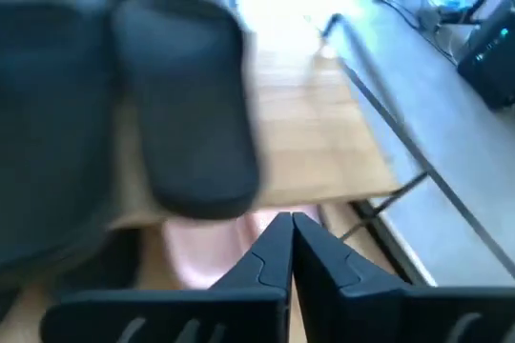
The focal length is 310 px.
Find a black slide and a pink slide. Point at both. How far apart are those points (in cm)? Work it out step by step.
Black slide: pixel (179, 41), depth: about 23.8 cm
Pink slide: pixel (207, 244), depth: about 31.3 cm
Difference in the image plane: about 17.4 cm
Depth difference = 31.3 - 23.8 = 7.5 cm
Distance = sqrt(difference in the image plane^2 + depth difference^2) = sqrt(17.4^2 + 7.5^2) = 18.9 cm
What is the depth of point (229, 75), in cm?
23.9
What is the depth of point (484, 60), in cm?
207.9
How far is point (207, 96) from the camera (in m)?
0.223
